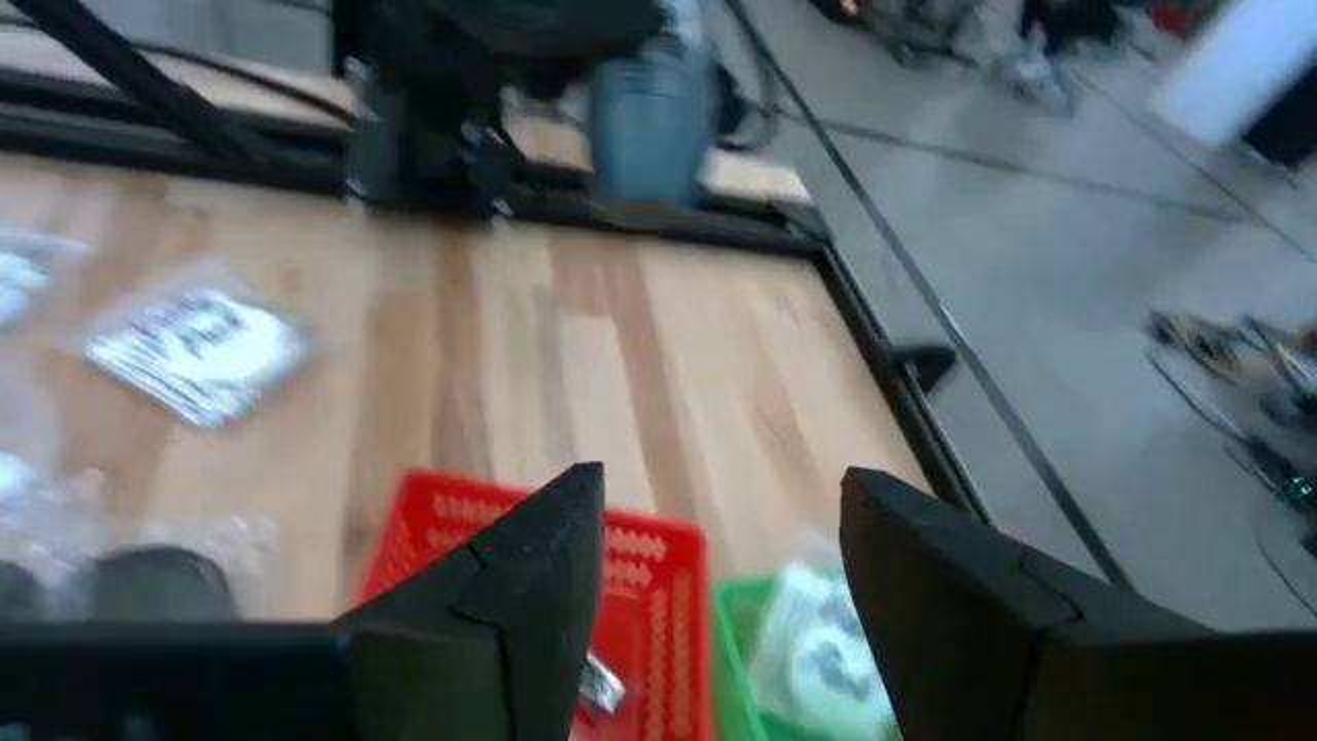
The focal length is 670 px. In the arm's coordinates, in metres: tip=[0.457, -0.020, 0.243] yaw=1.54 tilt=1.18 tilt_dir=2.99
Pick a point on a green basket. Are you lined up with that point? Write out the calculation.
Green basket: pixel (811, 649)
Where the gripper would land, going straight down: below the picture
Gap right in the picture ≈ 0.132 m
Gap up in the picture ≈ 0.077 m
Picture right, in the arm's axes = (cos(yaw), sin(yaw)) = (cos(1.54), sin(1.54)) = (0.031, 1.000)
Picture up, in the arm's axes = (-sin(yaw), cos(yaw)) = (-1.000, 0.031)
Move = gap right × picture right + gap up × picture up = 0.132 × (0.031, 1.000) + 0.077 × (-1.000, 0.031) = (-0.073, 0.134) m
Goal = tip + move = (0.457, -0.020) + (-0.073, 0.134) = (0.384, 0.114) m
Distance to move = √((-0.073)² + 0.134²) = 0.153 m
Lined up (within 0.02 m)? 0.153 ≥ 0.02, so no
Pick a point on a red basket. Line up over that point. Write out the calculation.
Red basket: pixel (655, 602)
Where the gripper would land, going straight down: below the picture
Gap right in the picture ≈ 0.062 m
Gap up in the picture ≈ 0.107 m
Picture right, in the arm's axes = (cos(yaw), sin(yaw)) = (cos(1.54), sin(1.54)) = (0.031, 1.000)
Picture up, in the arm's axes = (-sin(yaw), cos(yaw)) = (-1.000, 0.031)
Move = gap right × picture right + gap up × picture up = 0.062 × (0.031, 1.000) + 0.107 × (-1.000, 0.031) = (-0.105, 0.065) m
Goal = tip + move = (0.457, -0.020) + (-0.105, 0.065) = (0.352, 0.045) m
Distance to move = √((-0.105)² + 0.065²) = 0.123 m
Lined up before the move (within 0.02 m)? 0.123 ≥ 0.02, so no
